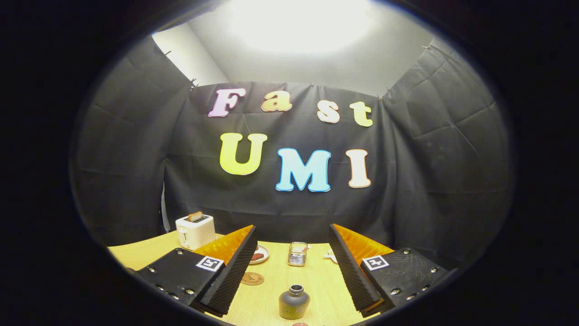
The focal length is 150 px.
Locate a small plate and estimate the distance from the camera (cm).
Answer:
(260, 255), 53.2 cm

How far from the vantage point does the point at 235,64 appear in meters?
1.844

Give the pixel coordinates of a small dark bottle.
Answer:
(293,302)

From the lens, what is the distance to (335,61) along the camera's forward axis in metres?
1.547

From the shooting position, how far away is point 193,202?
2.757 ft

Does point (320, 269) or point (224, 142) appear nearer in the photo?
point (320, 269)

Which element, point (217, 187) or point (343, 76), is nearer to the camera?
point (217, 187)

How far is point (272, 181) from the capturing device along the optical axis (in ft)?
2.858

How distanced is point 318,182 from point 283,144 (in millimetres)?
348

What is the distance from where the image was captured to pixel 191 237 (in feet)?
1.466

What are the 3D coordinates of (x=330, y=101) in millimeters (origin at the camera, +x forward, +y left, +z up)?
(1016, -294, 599)

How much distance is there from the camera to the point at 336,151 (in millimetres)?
911

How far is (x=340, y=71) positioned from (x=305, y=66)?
0.548 meters

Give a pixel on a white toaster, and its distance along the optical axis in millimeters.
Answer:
[196, 231], 470 millimeters

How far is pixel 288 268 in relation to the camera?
450mm

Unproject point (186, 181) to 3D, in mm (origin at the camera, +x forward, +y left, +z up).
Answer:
(874, 779, -104)

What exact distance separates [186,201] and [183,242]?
1.661 feet

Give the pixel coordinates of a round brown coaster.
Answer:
[252, 278]

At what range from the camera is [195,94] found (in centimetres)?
106.4

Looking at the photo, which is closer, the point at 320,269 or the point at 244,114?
the point at 320,269

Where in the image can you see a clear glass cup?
[297, 253]

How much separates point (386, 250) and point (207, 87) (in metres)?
1.698

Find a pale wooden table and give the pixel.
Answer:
(316, 285)
